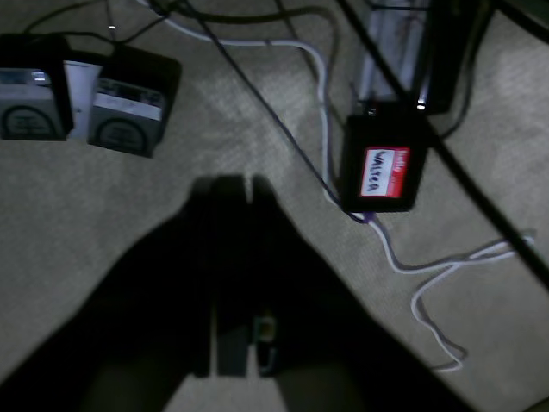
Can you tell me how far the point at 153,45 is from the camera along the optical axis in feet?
1.81

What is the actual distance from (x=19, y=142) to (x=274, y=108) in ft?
1.16

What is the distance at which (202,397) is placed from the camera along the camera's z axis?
0.99m

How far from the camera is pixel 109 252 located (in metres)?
0.74

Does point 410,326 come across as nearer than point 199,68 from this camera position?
No

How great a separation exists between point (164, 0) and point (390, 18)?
0.25 m

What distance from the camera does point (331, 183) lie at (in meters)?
0.68

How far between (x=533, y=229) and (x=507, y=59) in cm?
28.0

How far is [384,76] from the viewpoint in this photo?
0.54 meters

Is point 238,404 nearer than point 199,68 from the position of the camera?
No

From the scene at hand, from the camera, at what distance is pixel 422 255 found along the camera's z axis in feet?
2.50

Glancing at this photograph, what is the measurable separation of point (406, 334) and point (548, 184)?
361 millimetres

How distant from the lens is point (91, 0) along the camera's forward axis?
0.52 m

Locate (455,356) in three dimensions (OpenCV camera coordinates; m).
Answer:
(0.340, 0.286, 0.922)

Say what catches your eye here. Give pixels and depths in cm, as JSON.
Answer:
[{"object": "red label", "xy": [386, 170], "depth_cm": 57.7}]

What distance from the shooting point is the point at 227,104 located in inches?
23.71

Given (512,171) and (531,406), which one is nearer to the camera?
(512,171)

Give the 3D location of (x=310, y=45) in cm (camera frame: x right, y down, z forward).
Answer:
(4.0, -18.7, 55.6)
